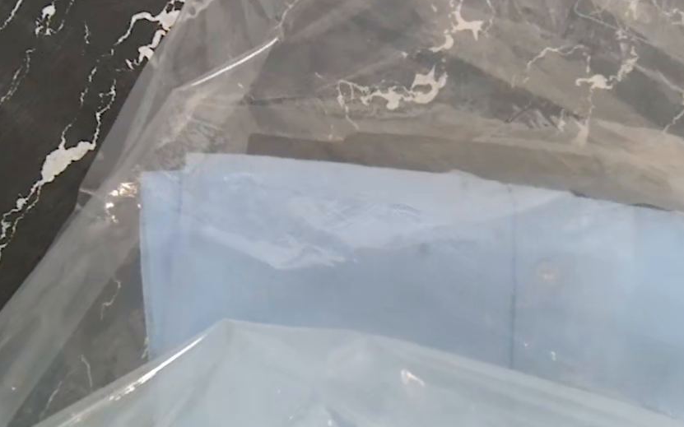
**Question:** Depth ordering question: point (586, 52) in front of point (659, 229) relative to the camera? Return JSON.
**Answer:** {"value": false}

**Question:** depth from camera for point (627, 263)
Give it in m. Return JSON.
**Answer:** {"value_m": 0.189}

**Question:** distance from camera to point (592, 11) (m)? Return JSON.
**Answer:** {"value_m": 0.353}

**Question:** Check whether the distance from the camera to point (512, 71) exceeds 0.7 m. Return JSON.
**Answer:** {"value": false}

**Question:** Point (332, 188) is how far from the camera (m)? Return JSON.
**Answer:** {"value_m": 0.200}

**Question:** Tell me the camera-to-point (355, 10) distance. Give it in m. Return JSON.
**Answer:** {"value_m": 0.329}

